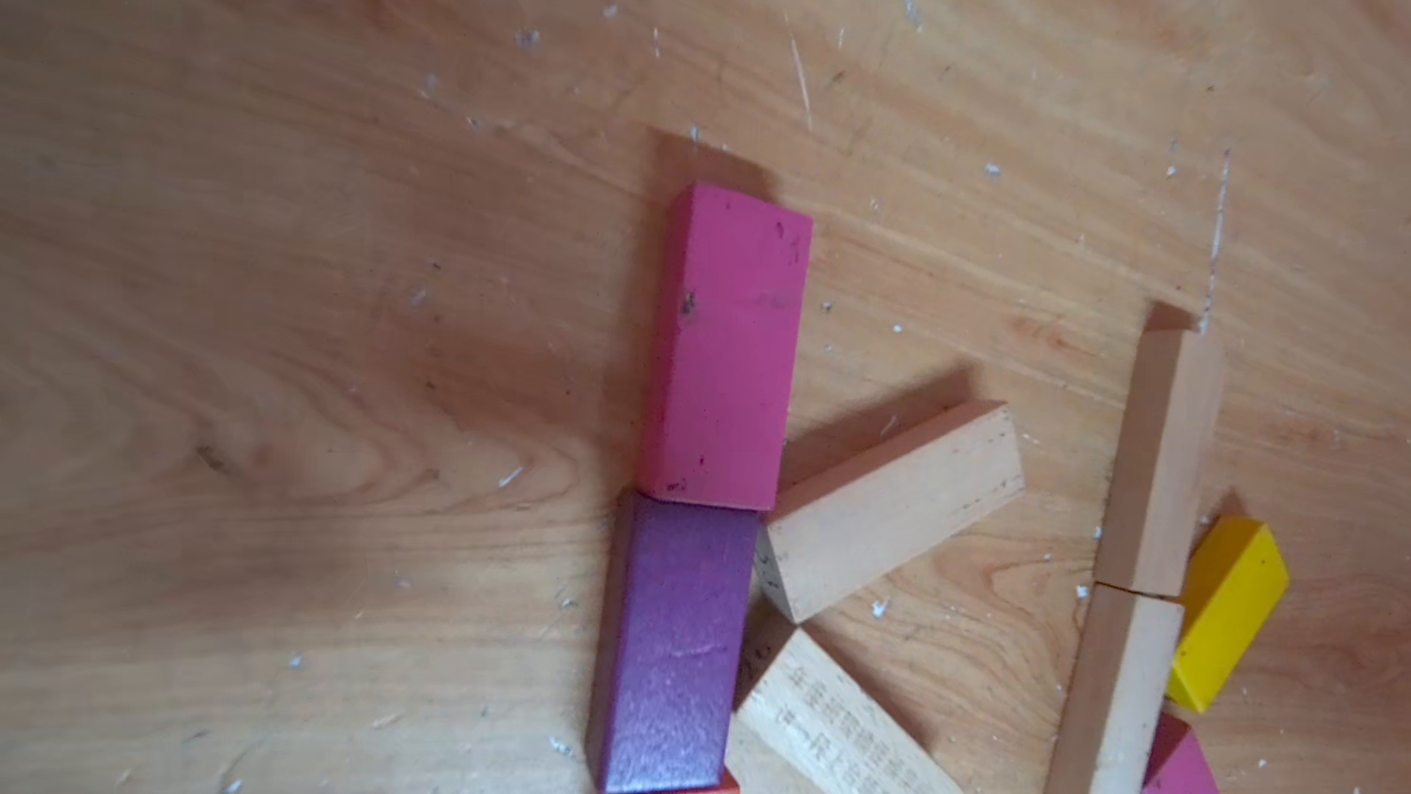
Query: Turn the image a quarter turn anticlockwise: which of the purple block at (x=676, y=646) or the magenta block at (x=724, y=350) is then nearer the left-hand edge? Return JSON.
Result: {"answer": "the magenta block"}
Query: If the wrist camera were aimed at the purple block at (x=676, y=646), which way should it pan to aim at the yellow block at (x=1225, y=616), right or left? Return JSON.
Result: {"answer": "right"}
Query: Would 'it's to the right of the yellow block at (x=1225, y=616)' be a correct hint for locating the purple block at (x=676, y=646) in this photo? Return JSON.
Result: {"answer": "no"}
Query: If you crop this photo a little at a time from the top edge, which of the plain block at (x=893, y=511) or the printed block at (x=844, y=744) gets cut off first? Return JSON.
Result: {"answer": "the plain block"}
